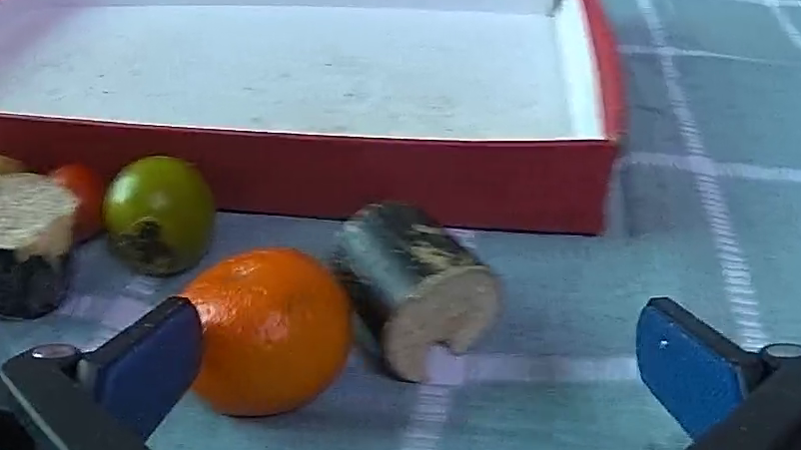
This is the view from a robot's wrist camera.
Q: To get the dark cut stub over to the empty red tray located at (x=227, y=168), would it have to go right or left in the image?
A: Left.
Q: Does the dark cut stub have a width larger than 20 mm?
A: Yes.
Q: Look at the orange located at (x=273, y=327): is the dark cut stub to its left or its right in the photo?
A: Right.
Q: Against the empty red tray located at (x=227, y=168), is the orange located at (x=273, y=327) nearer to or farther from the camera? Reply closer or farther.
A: Closer.
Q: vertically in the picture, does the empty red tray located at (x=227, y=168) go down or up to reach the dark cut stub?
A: Down.
